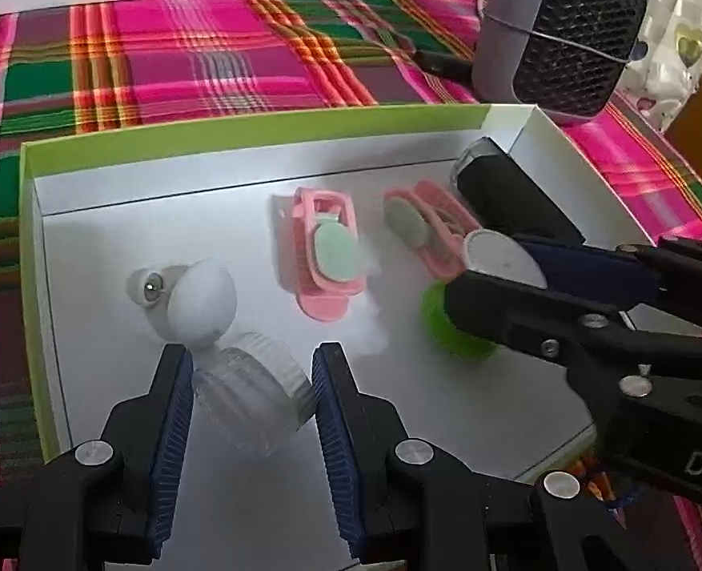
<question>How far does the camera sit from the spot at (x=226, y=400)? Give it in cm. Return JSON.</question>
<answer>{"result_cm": 10.5}</answer>
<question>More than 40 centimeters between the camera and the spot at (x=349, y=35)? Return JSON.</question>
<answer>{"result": false}</answer>
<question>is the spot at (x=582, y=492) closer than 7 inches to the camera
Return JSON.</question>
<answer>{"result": true}</answer>
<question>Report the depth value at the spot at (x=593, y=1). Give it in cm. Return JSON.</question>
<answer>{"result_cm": 22.8}</answer>
